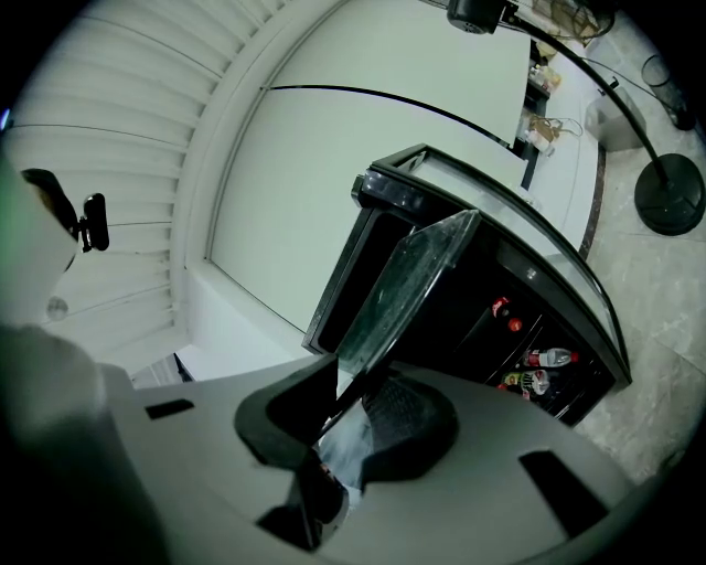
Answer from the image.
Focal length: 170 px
Question: Is the camera more than 60 inches away from the spot at (x=269, y=151)? Reply YES or NO.
Answer: NO

Question: So how far away from us is the spot at (x=257, y=146) in this picture?
Answer: 39.8 inches

Question: how far away is the spot at (x=217, y=231) from the spot at (x=269, y=151)
Answer: 35.8 inches

Question: How far off is the spot at (x=280, y=183) from whoever took this picture?
Answer: 40.1 inches

Question: Estimate the distance from the camera to the spot at (x=432, y=131).
Answer: 27.2 inches

Question: Guess how far the spot at (x=217, y=231) is from the lens.
Answer: 52.0 inches

